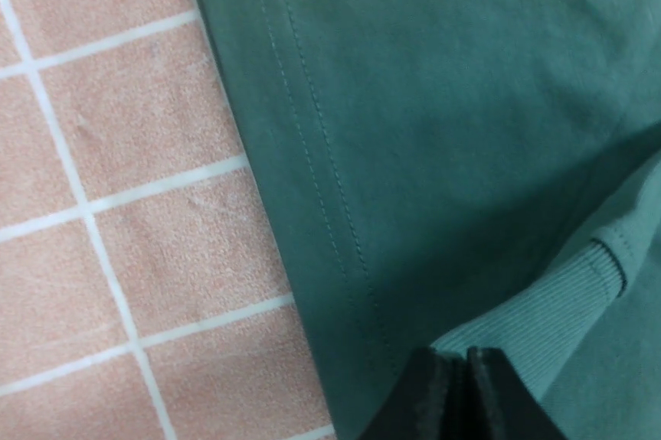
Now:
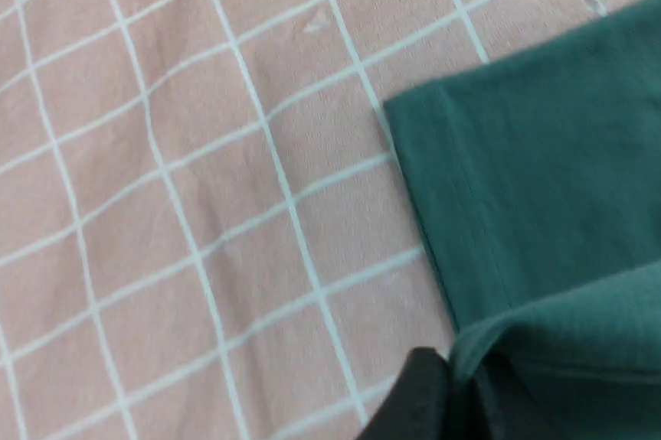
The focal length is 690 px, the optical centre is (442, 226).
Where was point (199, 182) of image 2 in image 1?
out of view
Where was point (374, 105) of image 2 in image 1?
out of view
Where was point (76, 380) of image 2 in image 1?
out of view
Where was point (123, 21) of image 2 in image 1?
out of view
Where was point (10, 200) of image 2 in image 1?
out of view
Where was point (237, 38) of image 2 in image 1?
out of view
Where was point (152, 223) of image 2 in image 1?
out of view
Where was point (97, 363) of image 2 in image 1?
out of view
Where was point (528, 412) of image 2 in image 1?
on the gripper
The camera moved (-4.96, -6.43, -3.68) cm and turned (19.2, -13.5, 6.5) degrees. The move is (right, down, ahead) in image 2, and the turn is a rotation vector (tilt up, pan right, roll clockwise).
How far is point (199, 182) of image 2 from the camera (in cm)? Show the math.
Same point in image 1: out of view, so can't triangulate
Depth by eye ≈ 28.4 cm
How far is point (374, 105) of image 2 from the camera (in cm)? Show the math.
Same point in image 1: out of view, so can't triangulate
Depth by eye ≈ 27.0 cm
